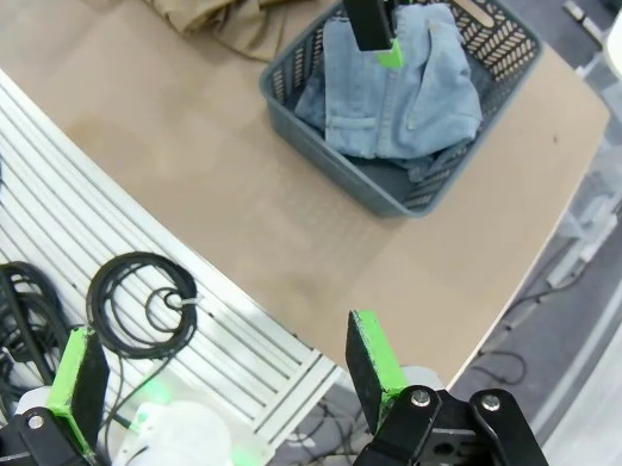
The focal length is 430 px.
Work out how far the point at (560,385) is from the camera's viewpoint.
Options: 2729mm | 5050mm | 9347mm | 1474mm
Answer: 1474mm
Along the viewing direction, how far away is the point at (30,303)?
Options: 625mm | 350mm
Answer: 625mm
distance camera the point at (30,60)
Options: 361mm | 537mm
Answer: 537mm
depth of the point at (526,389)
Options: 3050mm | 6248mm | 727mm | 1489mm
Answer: 1489mm
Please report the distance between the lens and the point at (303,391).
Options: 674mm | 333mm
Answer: 674mm
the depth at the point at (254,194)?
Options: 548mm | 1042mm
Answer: 548mm
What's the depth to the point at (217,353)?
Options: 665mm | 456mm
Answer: 665mm
